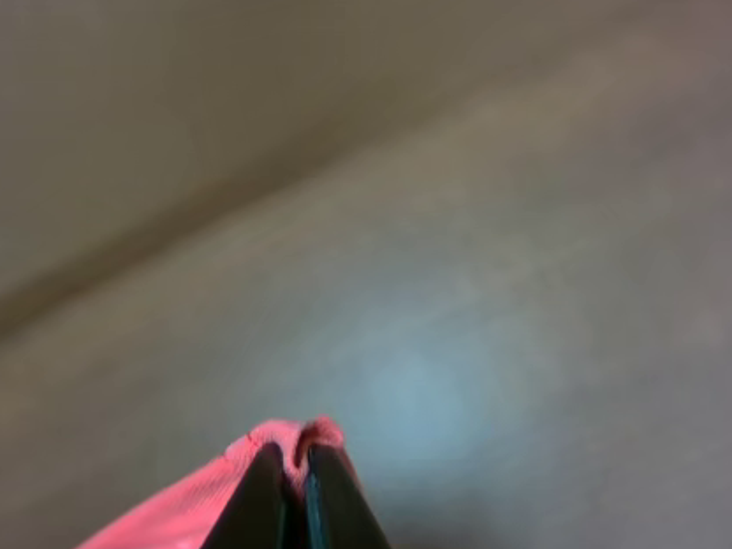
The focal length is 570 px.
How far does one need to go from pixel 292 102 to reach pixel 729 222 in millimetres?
324

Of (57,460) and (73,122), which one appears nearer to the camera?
(73,122)

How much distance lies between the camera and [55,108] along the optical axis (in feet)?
1.028

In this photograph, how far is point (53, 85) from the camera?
0.300 metres

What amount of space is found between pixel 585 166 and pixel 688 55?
128mm

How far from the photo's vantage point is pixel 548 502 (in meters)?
0.397

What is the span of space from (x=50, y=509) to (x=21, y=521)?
0.094 feet

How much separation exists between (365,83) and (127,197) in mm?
199

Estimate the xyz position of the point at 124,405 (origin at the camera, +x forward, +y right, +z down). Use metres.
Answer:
(0.469, -0.208, 0.113)

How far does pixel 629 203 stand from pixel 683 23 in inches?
6.77

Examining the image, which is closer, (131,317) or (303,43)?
(303,43)

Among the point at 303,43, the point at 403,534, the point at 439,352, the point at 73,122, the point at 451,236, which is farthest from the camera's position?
the point at 451,236

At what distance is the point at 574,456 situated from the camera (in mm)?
404

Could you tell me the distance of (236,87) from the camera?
0.369 m

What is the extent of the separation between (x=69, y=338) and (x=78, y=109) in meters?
0.260

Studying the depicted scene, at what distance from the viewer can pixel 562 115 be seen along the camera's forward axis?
49.1 centimetres

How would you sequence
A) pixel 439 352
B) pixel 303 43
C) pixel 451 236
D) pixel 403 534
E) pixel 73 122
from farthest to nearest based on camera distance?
1. pixel 451 236
2. pixel 439 352
3. pixel 403 534
4. pixel 303 43
5. pixel 73 122

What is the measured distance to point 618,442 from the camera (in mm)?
403

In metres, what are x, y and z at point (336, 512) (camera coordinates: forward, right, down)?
(0.069, -0.004, 0.028)

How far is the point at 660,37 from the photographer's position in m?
0.500

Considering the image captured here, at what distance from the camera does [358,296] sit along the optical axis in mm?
468

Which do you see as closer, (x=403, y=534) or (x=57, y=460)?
(x=403, y=534)

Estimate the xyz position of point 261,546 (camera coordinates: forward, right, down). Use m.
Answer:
(0.061, -0.011, 0.029)
